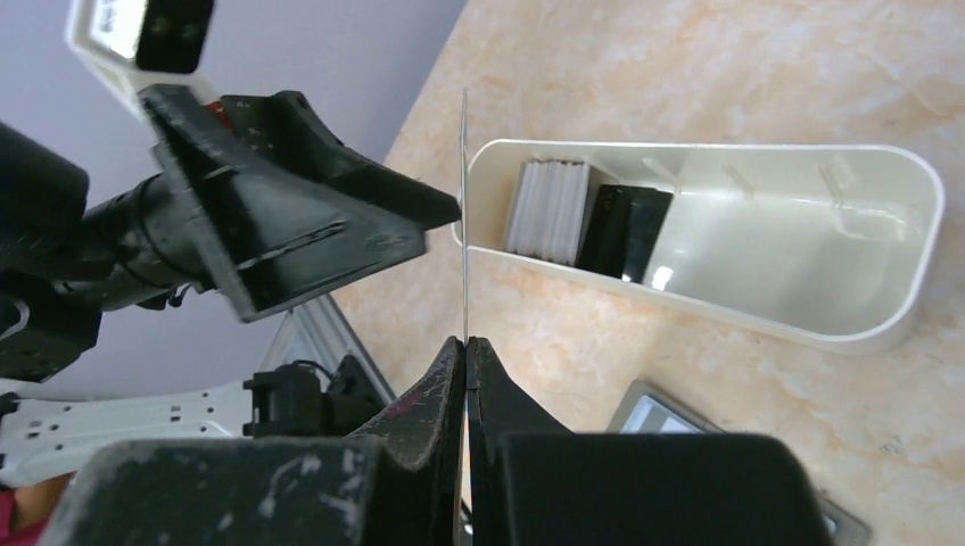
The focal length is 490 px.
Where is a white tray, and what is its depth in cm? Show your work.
Position in the image: (796, 241)
Edge pixels: (703, 315), (705, 145)
Size in pixels = √((705 − 703)² + (315 − 145)²) = 170 px
Actual size ≈ 11.7 cm
Distance from the camera = focal length × actual size / size in pixels = 490 × 11.7 / 170 = 33.7 cm
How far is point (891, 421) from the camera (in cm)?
27.5
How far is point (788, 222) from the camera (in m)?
0.336
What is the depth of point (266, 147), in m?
0.254
